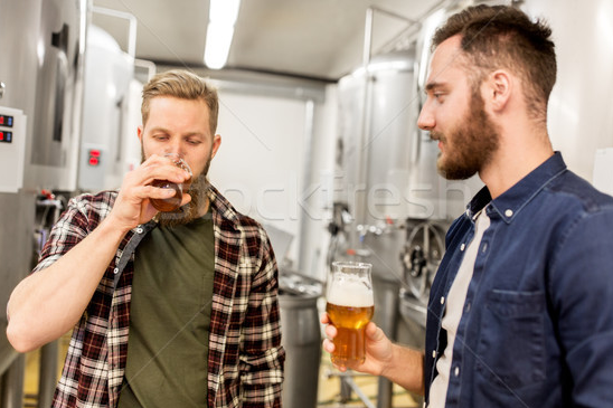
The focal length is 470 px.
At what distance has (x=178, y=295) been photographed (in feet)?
3.94

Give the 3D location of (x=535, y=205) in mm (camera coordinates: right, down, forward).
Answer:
(426, 2, 865)

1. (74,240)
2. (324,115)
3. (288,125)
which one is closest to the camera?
(74,240)

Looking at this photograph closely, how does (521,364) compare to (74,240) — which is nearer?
(521,364)

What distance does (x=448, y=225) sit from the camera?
2.42 meters

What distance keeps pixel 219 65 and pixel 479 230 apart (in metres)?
2.60

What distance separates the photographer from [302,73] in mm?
5350

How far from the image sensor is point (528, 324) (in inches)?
31.8

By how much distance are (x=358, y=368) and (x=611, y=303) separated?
57 centimetres

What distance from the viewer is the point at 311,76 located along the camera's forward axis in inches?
218

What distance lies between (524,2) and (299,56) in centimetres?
338

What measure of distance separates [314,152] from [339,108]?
47.6 inches

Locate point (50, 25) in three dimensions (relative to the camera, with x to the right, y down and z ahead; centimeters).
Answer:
(-103, -72, 189)

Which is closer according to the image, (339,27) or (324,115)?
(339,27)

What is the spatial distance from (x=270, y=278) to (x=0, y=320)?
1.13 m

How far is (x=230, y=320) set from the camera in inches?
48.0

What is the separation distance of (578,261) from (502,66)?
432 millimetres

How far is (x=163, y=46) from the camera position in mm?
3845

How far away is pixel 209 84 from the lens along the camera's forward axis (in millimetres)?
1301

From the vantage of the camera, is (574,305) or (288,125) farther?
(288,125)

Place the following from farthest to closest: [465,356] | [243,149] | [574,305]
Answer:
[243,149] > [465,356] > [574,305]

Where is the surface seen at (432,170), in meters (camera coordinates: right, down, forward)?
(0.70, -0.19, 2.58)

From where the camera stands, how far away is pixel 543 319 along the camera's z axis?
0.79m
